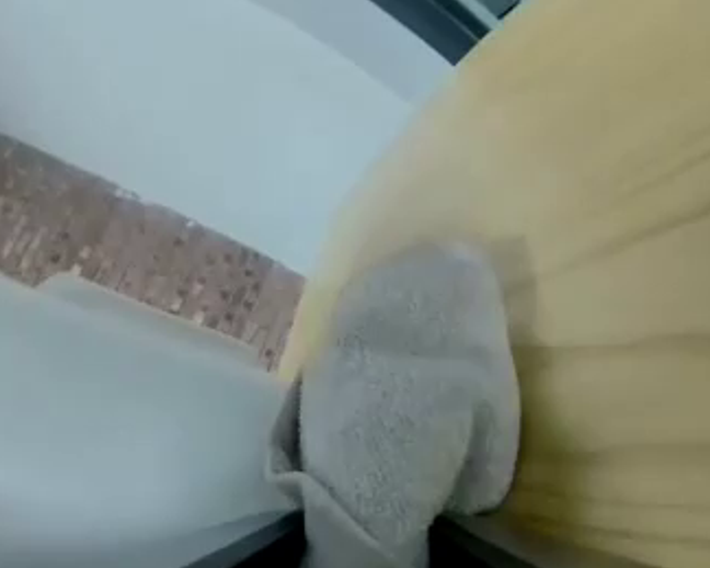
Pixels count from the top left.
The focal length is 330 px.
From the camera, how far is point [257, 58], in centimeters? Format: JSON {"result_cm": 65.9}
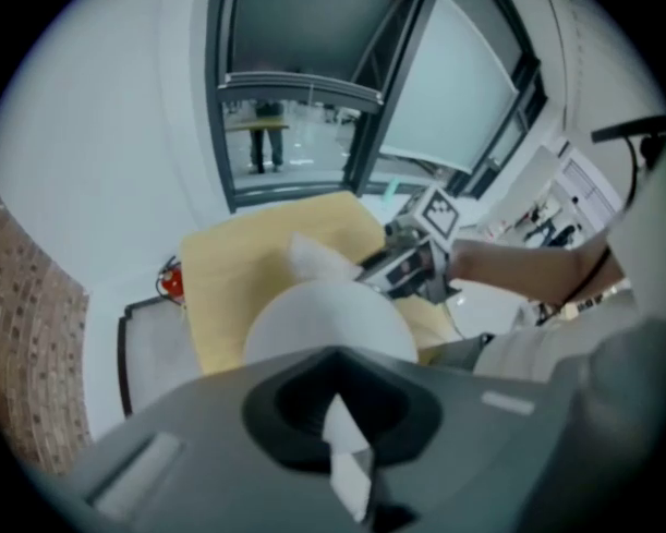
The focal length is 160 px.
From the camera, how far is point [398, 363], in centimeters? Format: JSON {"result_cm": 7.5}
